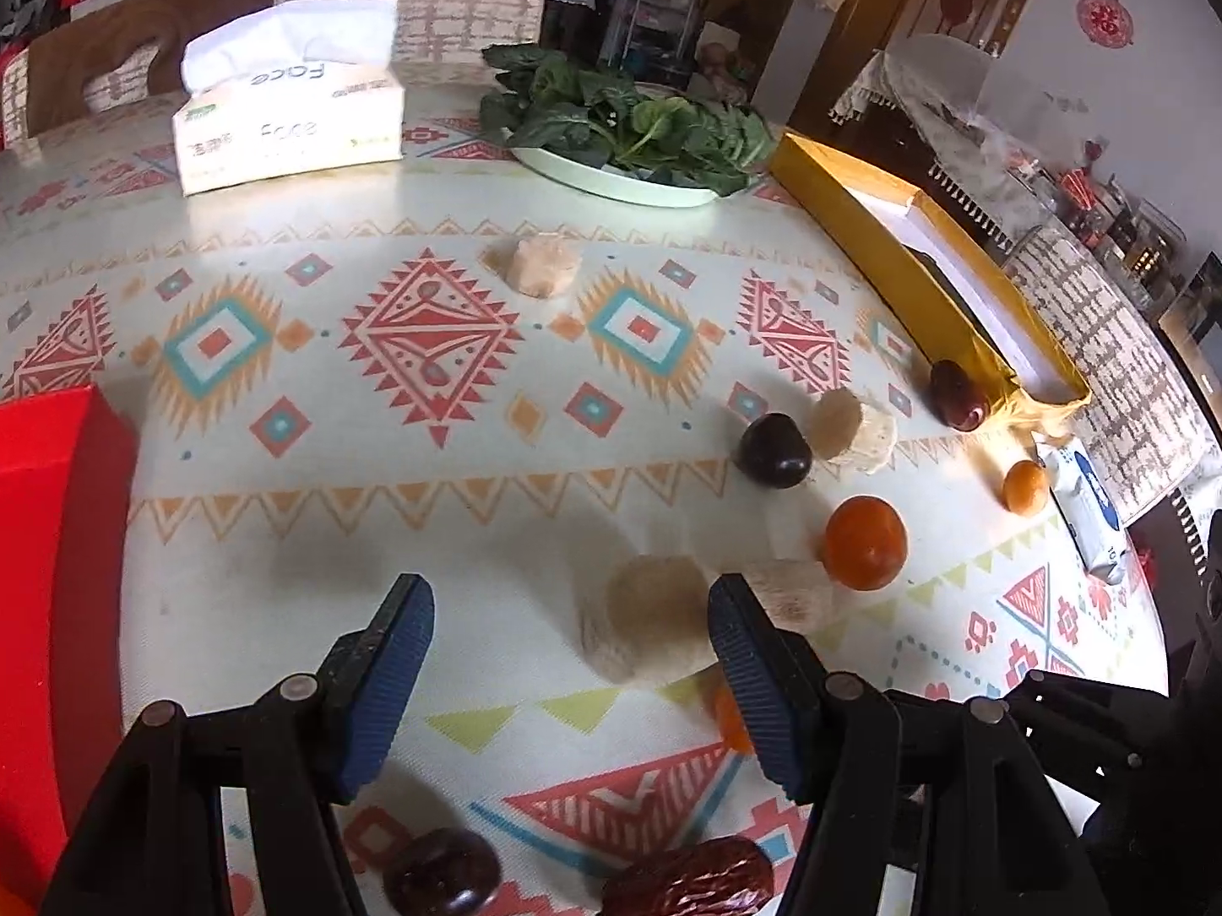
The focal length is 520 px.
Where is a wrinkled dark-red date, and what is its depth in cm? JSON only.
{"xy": [707, 885], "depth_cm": 8.6}
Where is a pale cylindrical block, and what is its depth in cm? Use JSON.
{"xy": [547, 260], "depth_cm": 21.3}
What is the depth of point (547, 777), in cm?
11.7
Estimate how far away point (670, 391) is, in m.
0.21
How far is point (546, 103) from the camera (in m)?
0.28
